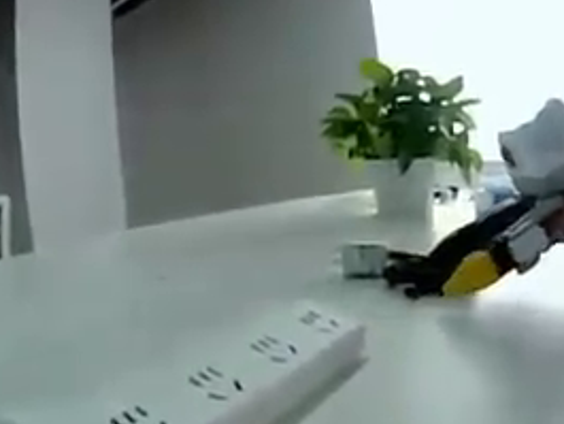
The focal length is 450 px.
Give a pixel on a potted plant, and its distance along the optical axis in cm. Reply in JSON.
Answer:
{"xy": [405, 143], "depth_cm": 90.9}

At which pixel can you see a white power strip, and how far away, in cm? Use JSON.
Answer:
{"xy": [184, 416], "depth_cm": 16.5}

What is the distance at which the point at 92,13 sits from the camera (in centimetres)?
261.9

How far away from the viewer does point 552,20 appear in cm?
181.7

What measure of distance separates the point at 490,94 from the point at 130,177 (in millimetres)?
2921

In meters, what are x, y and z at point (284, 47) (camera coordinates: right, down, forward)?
(0.031, -1.045, 2.739)

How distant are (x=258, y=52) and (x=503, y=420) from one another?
2.918m

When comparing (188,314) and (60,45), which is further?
(60,45)

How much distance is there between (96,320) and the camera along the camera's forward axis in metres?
0.381

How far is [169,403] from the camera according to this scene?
6.75 inches

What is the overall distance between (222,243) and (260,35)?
2.408 m

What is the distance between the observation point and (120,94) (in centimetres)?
374.1

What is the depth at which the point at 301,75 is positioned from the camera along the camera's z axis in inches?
106.13

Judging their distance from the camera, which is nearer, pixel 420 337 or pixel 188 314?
pixel 420 337

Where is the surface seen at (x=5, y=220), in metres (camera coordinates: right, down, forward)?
(-0.936, -0.002, 1.334)

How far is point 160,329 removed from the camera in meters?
0.351

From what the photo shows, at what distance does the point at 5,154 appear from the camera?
8.039ft

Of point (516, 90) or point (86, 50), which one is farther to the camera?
point (86, 50)

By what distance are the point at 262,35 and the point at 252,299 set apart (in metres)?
2.714
